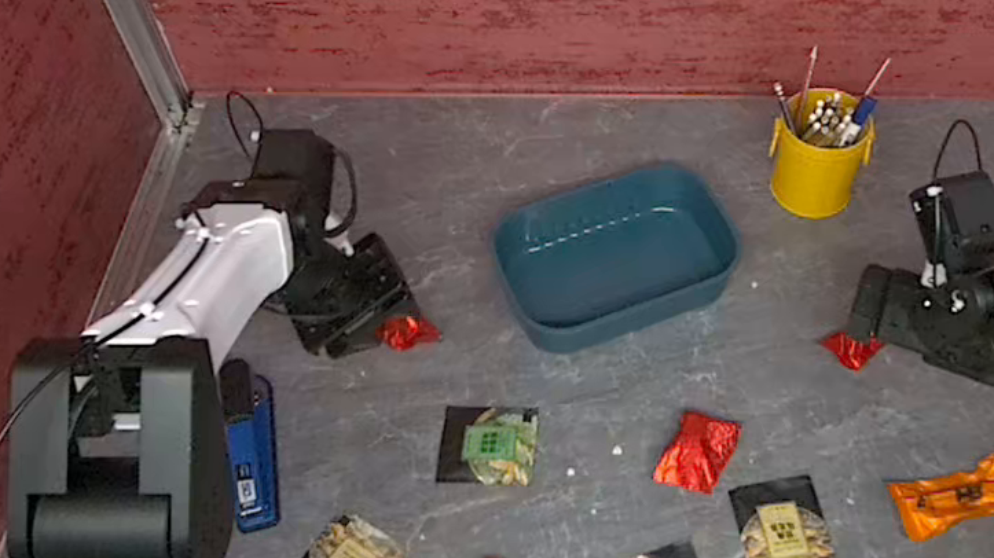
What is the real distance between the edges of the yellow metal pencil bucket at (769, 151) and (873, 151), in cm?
11.1
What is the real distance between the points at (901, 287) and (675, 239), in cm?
29.9
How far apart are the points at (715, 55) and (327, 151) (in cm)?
56.6
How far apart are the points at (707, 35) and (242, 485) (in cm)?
70.7
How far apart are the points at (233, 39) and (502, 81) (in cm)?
32.9
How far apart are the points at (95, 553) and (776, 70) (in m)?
0.942
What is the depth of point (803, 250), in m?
1.115
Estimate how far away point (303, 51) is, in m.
1.219
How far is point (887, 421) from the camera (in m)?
0.965
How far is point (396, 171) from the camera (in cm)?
116.9
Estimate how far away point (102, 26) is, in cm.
112.4
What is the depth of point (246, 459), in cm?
89.5
